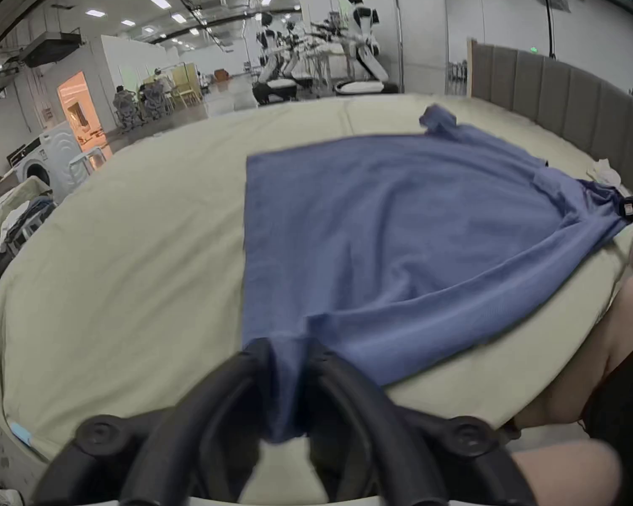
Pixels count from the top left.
Depth reading at the olive bedsheet near (141,263), in cm?
about 24.4 cm
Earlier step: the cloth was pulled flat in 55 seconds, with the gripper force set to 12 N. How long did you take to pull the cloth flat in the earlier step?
It took 55 seconds to pull the cloth flat.
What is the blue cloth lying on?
The blue cloth is lying on a bed with a pale, greenish-beige cover.
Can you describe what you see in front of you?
Black gripper fingers are holding the edge of a blue cloth spread on a pale bed, in a large, bright indoor space with robotic equipment and chairs in the background.
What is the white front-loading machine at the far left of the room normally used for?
It is normally used for washing or drying laundry.
